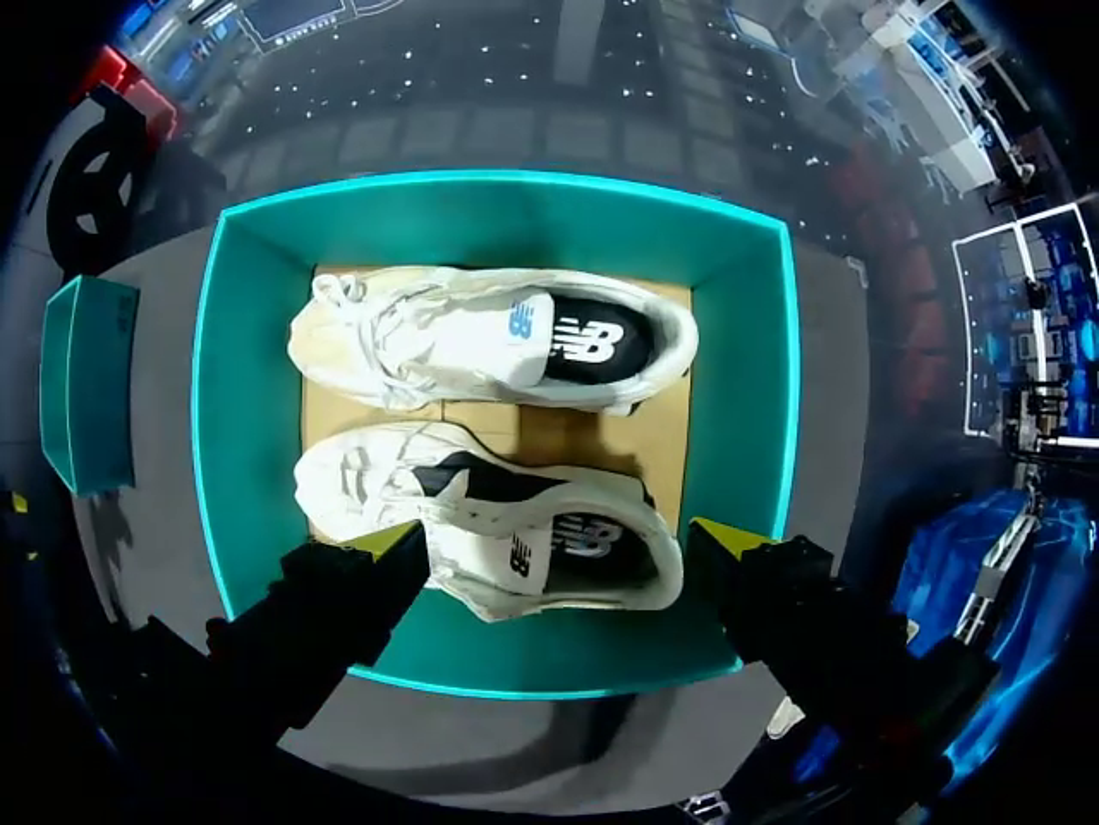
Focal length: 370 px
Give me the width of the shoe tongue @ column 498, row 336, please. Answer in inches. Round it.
Approx. 2 in

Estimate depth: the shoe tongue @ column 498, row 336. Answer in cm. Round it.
Approx. 22 cm

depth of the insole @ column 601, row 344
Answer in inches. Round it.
Approx. 9 in

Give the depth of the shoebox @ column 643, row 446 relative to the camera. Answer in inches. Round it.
Approx. 12 in

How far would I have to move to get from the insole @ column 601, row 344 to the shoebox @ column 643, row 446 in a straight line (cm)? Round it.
Approx. 12 cm

